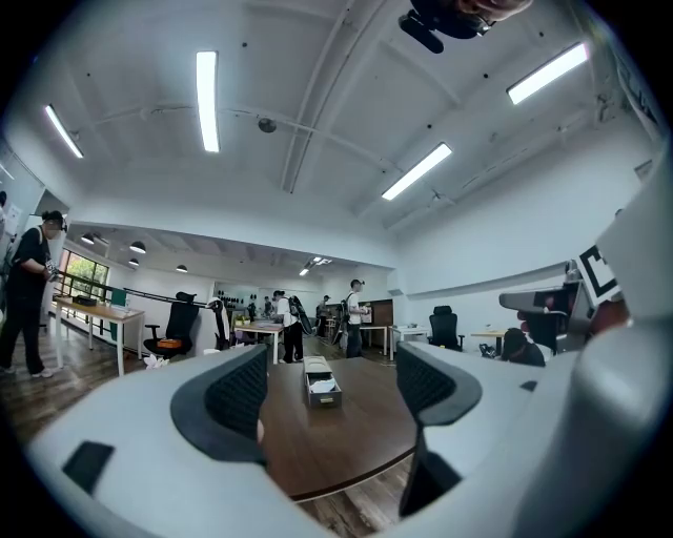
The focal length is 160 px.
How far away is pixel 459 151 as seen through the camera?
1.760m

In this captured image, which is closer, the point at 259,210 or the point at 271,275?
the point at 259,210

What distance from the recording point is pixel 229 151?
2116mm

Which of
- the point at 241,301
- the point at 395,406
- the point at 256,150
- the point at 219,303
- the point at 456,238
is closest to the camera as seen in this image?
the point at 395,406

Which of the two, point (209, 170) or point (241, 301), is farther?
point (241, 301)

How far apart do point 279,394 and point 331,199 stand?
351.6cm

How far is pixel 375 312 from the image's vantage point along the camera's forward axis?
4.502 meters

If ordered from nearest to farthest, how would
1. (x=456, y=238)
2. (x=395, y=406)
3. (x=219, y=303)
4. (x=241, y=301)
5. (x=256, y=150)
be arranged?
(x=395, y=406)
(x=219, y=303)
(x=256, y=150)
(x=456, y=238)
(x=241, y=301)

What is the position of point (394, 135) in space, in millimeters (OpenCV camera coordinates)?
(866, -1951, 1816)

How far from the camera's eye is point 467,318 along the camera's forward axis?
2.302 metres

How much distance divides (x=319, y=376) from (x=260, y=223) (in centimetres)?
274.9

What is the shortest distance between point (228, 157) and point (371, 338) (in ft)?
19.201

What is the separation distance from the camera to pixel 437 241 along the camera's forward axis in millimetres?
2921

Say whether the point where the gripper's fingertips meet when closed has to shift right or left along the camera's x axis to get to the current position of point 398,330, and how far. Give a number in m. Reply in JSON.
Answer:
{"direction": "right", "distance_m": 1.127}

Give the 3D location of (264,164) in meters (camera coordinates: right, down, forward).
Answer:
(-1.299, -1.931, 2.470)

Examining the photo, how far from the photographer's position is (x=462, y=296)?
2.454 metres

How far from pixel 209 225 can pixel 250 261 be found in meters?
2.892

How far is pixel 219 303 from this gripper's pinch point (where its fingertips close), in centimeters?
223.1

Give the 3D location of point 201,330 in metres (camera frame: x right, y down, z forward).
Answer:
(-1.949, 0.898, 1.824)

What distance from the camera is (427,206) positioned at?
2728mm

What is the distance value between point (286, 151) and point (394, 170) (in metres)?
1.889

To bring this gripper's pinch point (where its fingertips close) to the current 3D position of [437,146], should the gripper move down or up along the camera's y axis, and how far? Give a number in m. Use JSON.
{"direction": "up", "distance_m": 1.490}

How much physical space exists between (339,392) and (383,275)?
13.833 ft

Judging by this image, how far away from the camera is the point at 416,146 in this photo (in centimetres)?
191.7

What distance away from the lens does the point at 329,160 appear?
93.58 inches

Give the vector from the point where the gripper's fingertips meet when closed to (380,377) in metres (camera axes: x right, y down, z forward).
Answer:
(0.216, 0.489, 0.575)
